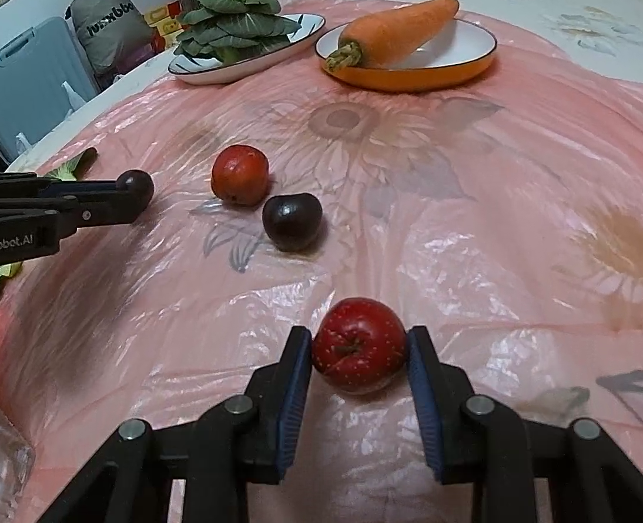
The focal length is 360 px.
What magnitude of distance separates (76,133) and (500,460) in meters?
0.52

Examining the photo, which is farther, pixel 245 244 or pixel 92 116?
pixel 92 116

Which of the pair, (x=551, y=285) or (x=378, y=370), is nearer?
(x=378, y=370)

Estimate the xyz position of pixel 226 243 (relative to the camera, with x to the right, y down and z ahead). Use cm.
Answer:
(-5.1, -0.9, 18.8)

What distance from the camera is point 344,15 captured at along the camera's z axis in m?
0.38

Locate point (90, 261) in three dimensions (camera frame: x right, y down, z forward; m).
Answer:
(-0.150, 0.002, 0.199)

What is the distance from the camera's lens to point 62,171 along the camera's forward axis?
0.842 feet

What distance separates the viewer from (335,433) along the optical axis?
118 millimetres

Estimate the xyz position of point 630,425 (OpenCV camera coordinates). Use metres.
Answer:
(0.117, 0.067, 0.091)

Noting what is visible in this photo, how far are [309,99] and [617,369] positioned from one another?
265 mm

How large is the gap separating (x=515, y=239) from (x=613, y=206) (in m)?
0.07

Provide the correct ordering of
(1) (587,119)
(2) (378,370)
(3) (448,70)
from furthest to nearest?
(3) (448,70) → (1) (587,119) → (2) (378,370)

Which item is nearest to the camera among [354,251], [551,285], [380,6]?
[551,285]

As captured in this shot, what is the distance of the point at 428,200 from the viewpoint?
0.567 feet

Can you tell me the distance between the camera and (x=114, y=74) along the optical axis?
118.0 cm

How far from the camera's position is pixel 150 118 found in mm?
300

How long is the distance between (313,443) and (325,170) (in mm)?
145

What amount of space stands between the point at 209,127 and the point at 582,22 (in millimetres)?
502

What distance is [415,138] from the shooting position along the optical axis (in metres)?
0.21

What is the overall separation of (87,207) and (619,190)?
0.946 feet

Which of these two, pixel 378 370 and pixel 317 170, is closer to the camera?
pixel 378 370

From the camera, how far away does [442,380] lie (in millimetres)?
80

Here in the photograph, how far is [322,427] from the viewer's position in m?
0.12
